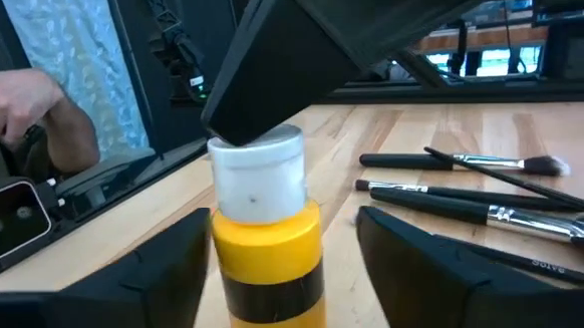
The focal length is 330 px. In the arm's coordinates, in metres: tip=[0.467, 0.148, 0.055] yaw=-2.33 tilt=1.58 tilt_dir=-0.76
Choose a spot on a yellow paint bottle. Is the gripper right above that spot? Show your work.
Yellow paint bottle: at (266, 233)
Spot straight below the gripper: below the picture
Error right in the picture ~ -0.007 m
Error up in the picture ~ -0.023 m (as if seen from straight overhead; perspective puts the point's pixel above the landing spot)
Picture right, in the arm's axes = (cos(yaw), sin(yaw)) = (cos(-2.33), sin(-2.33)) = (-0.688, -0.725)
Picture up, in the arm's axes = (-sin(yaw), cos(yaw)) = (0.725, -0.688)
Move = error right * picture right + error up * picture up = -0.007 * (-0.688, -0.725) + (-0.023) * (0.725, -0.688) = (-0.012, 0.021) m
Target = tip + move = (0.467, 0.148) + (-0.012, 0.021) = (0.455, 0.169) m
Distance to move = sqrt((-0.012)**2 + 0.021**2) = 0.024 m
Lined up (within 0.02 m)? 0.024 >= 0.02, so no
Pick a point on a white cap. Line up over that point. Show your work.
White cap: at (259, 168)
Spot straight below the gripper: below the picture
Error right in the picture ~ -0.006 m
Error up in the picture ~ -0.021 m (as if seen from straight overhead; perspective puts the point's pixel above the landing spot)
Picture right, in the arm's axes = (cos(yaw), sin(yaw)) = (cos(-2.33), sin(-2.33)) = (-0.688, -0.725)
Picture up, in the arm's axes = (-sin(yaw), cos(yaw)) = (0.725, -0.688)
Move = error right * picture right + error up * picture up = -0.006 * (-0.688, -0.725) + (-0.021) * (0.725, -0.688) = (-0.011, 0.019) m
Target = tip + move = (0.467, 0.148) + (-0.011, 0.019) = (0.456, 0.167) m
Distance to move = sqrt((-0.011)**2 + 0.019**2) = 0.022 m
Lined up before moving (within 0.02 m)? 0.022 >= 0.02, so no
